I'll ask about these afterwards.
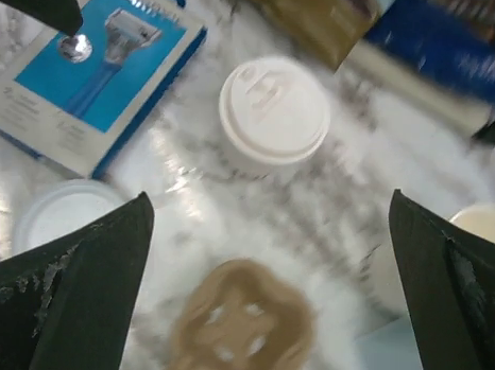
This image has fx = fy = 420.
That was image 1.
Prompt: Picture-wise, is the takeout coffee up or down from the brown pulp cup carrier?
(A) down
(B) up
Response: (B) up

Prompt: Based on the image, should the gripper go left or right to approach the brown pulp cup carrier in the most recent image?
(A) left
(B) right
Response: (A) left

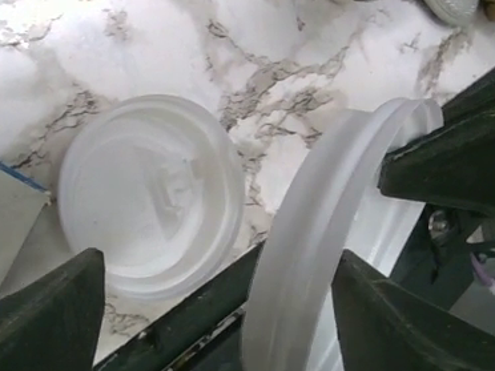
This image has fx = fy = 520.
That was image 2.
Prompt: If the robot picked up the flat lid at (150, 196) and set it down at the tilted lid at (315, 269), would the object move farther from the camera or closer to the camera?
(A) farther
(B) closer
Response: (B) closer

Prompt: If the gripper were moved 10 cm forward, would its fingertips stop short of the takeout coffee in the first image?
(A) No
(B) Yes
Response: (B) Yes

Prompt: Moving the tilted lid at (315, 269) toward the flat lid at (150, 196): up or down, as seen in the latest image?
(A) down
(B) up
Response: (B) up

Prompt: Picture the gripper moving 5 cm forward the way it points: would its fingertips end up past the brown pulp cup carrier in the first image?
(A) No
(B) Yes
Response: (B) Yes

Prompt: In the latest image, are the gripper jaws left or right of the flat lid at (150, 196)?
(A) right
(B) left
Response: (A) right

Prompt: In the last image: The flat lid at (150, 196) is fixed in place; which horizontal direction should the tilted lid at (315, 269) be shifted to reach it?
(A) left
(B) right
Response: (A) left

